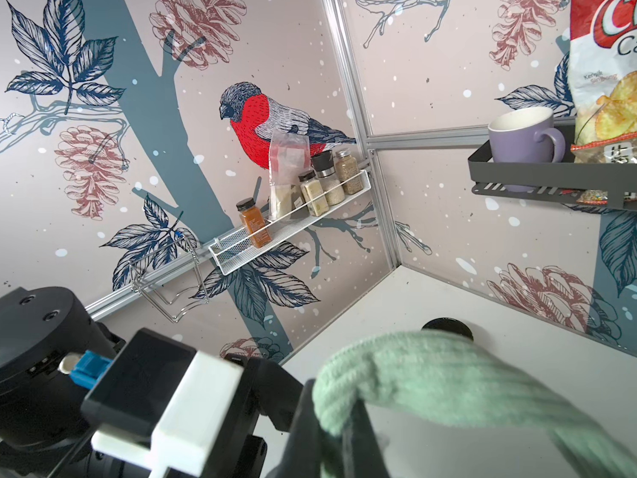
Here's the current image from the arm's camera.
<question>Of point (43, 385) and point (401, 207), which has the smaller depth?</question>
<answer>point (43, 385)</answer>
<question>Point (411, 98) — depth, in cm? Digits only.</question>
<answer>70.4</answer>
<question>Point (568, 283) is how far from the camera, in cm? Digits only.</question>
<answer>61.4</answer>
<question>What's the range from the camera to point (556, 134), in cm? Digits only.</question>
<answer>36.2</answer>
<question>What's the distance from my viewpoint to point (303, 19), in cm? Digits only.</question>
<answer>72.3</answer>
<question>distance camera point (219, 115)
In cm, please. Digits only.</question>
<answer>67.5</answer>
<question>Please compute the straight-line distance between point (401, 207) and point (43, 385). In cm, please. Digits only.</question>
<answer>88.7</answer>
